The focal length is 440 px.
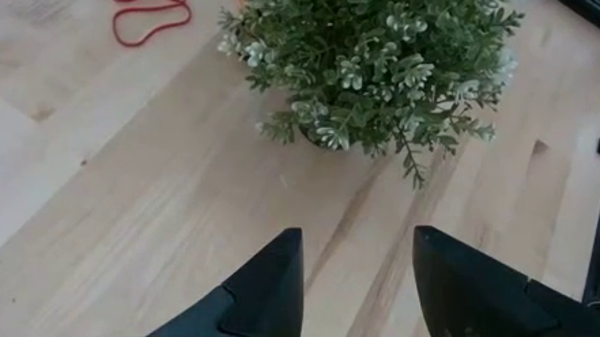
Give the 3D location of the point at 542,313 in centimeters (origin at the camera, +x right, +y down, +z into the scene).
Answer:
(3.5, 2.1, 6.2)

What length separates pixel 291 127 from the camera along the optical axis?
0.26 m

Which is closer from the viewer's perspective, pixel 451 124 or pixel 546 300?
pixel 546 300

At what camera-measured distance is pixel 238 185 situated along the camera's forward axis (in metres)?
0.35

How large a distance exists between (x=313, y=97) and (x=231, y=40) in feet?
0.21

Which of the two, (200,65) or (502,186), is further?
(502,186)

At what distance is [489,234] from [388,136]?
0.646 ft

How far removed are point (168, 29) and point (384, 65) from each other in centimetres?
24.2

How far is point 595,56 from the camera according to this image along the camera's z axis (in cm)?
55.3

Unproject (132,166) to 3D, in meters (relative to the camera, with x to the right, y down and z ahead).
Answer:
(-0.126, -0.002, 0.337)

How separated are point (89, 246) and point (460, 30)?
272mm

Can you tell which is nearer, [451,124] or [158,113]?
[451,124]

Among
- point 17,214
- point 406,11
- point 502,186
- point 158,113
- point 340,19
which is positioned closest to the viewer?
point 406,11

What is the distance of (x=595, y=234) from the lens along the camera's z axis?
1.411ft

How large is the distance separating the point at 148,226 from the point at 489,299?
0.952 ft

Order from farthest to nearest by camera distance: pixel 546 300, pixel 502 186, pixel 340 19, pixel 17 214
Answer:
pixel 502 186
pixel 17 214
pixel 340 19
pixel 546 300

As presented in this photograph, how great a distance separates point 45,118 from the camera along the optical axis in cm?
33.5

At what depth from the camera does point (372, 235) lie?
1.197ft

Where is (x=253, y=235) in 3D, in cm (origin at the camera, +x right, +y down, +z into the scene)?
(-3.5, 5.1, 33.9)

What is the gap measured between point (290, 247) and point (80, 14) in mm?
373

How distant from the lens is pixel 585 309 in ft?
0.21

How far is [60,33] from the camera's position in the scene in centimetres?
36.7

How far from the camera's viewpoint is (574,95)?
1.672 feet
